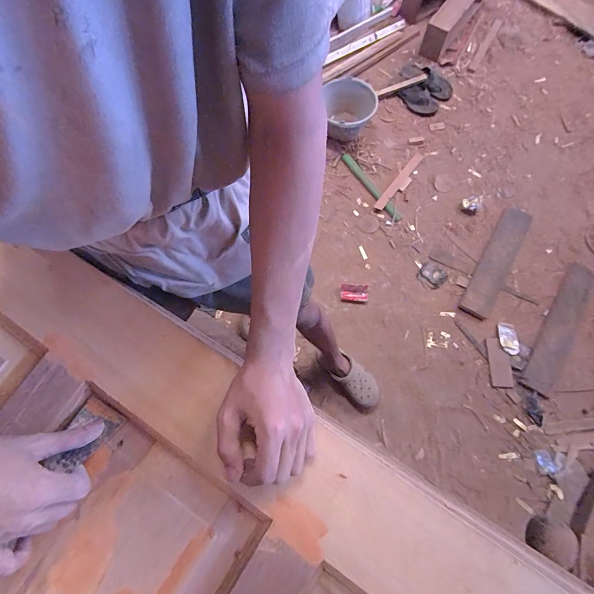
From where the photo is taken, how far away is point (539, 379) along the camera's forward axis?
125.8 centimetres

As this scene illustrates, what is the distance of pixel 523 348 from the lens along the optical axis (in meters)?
1.291

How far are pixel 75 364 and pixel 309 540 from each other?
0.308m

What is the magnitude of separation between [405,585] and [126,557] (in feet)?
0.885

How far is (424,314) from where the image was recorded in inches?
53.16

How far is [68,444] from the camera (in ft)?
1.066

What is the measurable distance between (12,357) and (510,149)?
195.2 cm

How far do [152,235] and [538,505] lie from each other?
1.456 meters

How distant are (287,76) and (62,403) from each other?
15.08 inches

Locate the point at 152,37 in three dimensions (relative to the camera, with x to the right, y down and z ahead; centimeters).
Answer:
(-8.3, -14.9, 19.3)

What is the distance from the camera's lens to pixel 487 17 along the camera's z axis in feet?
5.951

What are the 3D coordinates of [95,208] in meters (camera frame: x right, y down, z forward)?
(-0.173, -0.076, 0.287)

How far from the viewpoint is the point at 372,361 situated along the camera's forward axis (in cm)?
131.9

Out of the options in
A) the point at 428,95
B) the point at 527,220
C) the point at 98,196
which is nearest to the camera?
the point at 98,196

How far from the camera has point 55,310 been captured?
39.2cm

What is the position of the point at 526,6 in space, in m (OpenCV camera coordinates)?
(1.255, -1.591, 1.831)

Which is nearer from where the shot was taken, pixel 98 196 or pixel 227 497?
pixel 98 196

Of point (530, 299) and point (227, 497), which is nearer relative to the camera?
point (227, 497)

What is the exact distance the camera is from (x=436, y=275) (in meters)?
1.391

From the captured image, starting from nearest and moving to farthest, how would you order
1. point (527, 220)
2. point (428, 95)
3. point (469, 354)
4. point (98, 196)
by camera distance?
point (98, 196)
point (469, 354)
point (527, 220)
point (428, 95)

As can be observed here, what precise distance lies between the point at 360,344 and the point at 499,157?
3.671 ft

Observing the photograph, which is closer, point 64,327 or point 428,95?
point 64,327

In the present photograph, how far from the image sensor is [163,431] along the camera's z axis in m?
0.349
